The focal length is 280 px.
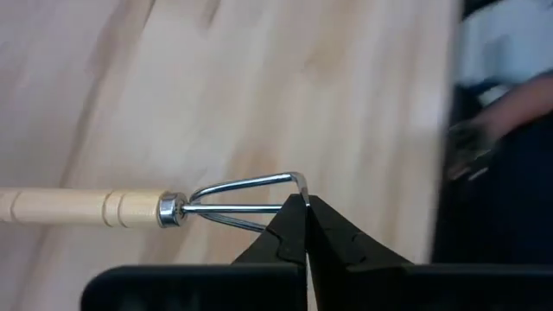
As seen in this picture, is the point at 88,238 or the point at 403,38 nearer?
the point at 88,238

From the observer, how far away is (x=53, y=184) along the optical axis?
17.9cm

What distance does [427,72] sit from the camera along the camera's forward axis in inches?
15.20

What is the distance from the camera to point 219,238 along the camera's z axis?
226 mm

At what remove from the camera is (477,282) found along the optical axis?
0.116 feet

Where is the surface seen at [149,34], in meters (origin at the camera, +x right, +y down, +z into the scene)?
(-0.102, -0.097, 0.219)

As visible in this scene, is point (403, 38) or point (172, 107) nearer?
point (172, 107)

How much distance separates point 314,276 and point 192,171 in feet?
0.52

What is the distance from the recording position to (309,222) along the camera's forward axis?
0.283ft

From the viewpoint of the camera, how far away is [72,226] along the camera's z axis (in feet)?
0.59

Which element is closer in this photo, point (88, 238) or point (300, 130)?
point (88, 238)

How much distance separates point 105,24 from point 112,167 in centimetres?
10.6

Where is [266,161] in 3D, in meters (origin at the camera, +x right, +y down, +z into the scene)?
(-0.011, 0.003, 0.254)

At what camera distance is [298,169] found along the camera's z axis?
269 millimetres

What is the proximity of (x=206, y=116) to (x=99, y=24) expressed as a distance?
99 millimetres

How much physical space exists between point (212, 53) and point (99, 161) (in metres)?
0.12

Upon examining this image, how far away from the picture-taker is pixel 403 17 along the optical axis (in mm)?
379

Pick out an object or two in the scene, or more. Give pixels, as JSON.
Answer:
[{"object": "fork", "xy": [130, 207]}]
